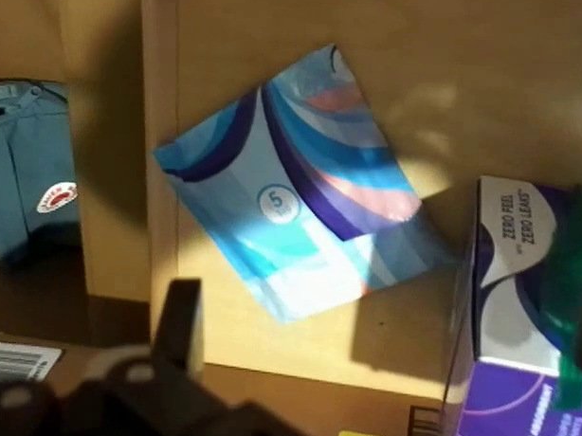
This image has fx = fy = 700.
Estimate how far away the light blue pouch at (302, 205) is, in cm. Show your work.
Actual size ≈ 12.8 cm
Edge pixels: (242, 96), (355, 299)
Size in the image = √((355 − 242)² + (299 − 96)²) = 232 px
Depth = focal length × actual size ÷ size in the image = 700 × 12.8 ÷ 232 = 38.6 cm
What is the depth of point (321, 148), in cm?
33.9
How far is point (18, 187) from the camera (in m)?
0.698
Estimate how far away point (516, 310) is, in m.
0.246
